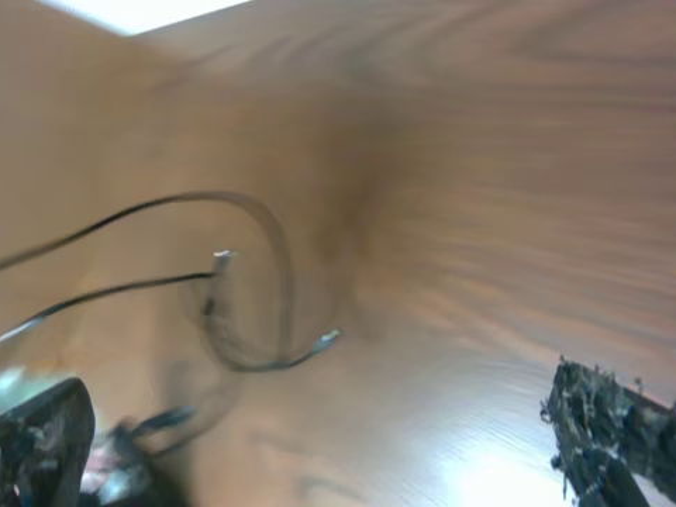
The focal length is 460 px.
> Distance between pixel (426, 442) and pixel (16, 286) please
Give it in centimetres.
96.8 cm.
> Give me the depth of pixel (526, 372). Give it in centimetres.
35.2 cm.
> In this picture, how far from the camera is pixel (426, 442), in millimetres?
402 mm.
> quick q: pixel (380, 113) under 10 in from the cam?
No.
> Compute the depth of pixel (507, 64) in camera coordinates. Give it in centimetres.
38.5 cm.
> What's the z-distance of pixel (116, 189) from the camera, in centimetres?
95.7 cm.
